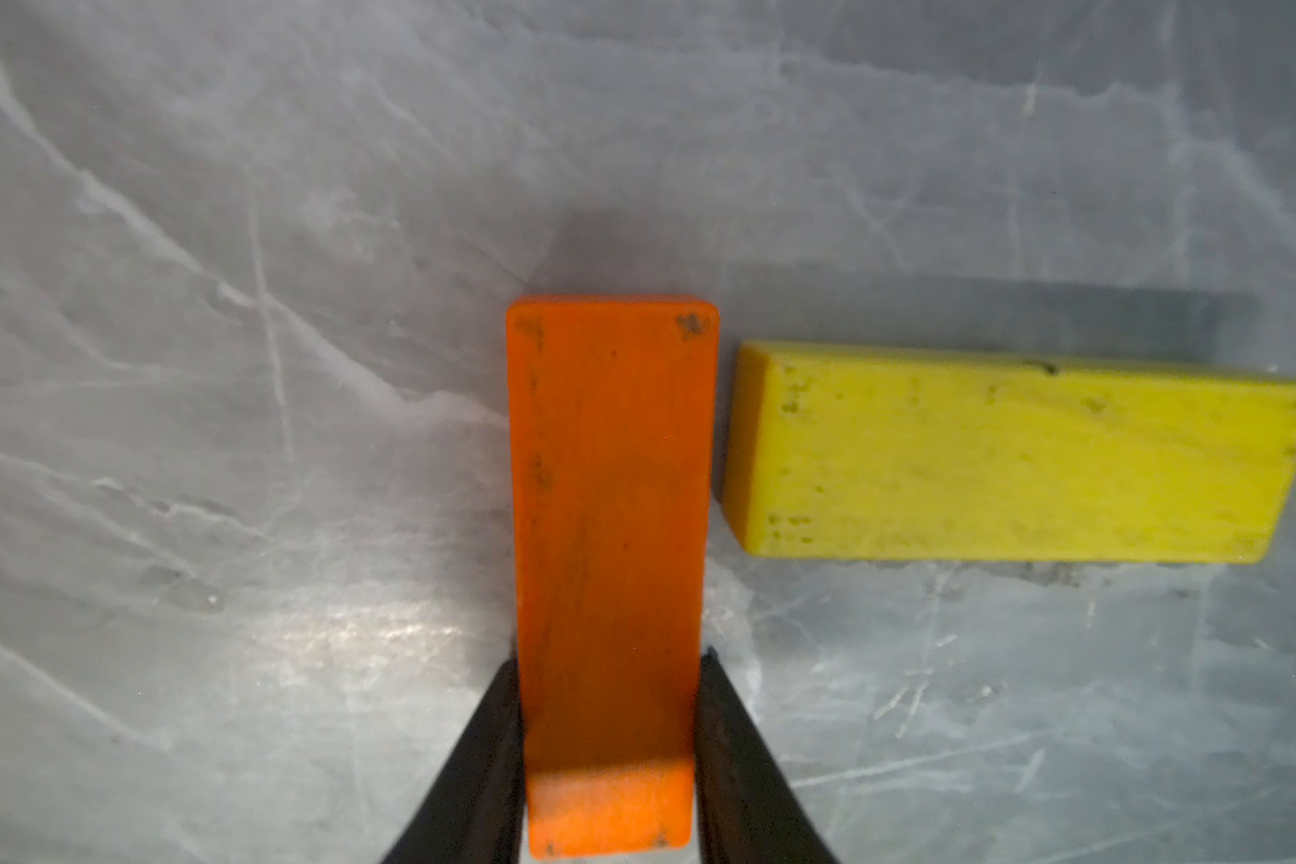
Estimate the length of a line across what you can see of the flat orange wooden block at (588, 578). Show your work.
Real size ≈ 2.9 cm
Edge pixels: (516, 578), (703, 578)
Apparent size = 703 - 516 = 187 px
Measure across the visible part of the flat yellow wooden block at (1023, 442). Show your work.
Real size ≈ 3.0 cm
Edge pixels: (1016, 560), (1029, 359)
Apparent size = sqrt((1029 - 1016)^2 + (560 - 359)^2) = 201 px
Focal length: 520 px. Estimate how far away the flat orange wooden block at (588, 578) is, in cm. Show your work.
Depth = focal length * real size / apparent size = 520 * 2.9 / 187 = 8.1 cm
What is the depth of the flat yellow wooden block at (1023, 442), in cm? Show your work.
Depth = focal length * real size / apparent size = 520 * 3.0 / 201 = 7.8 cm
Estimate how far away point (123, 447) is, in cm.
8.2
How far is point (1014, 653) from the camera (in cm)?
10.5
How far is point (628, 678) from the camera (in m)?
0.082
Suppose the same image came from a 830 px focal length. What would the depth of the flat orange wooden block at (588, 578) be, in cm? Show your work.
Depth = focal length * real size / apparent size = 830 * 2.9 / 187 = 12.9 cm
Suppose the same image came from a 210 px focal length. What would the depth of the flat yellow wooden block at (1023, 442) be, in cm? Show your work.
Depth = focal length * real size / apparent size = 210 * 3.0 / 201 = 3.1 cm
